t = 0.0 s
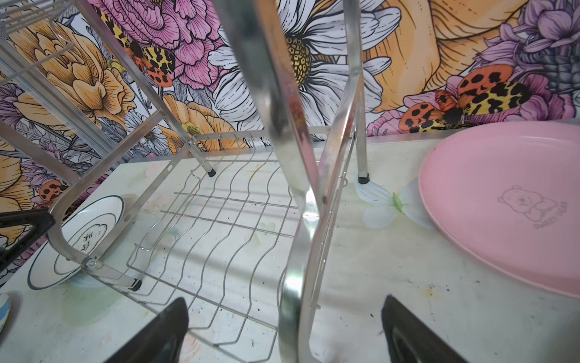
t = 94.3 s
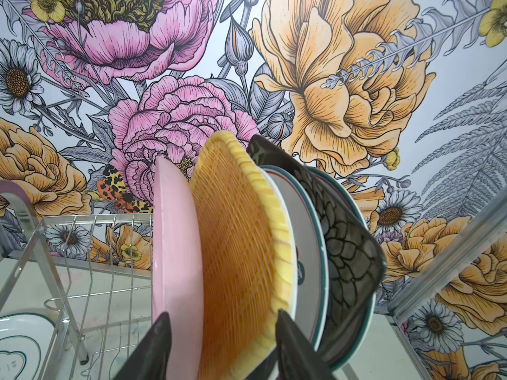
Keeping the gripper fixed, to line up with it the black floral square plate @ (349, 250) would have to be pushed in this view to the left.
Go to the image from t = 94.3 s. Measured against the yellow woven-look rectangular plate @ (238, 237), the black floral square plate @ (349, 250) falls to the right in the image.
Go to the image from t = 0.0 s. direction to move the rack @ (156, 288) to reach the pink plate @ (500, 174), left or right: right
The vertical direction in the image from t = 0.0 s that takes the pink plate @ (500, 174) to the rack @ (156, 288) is down.
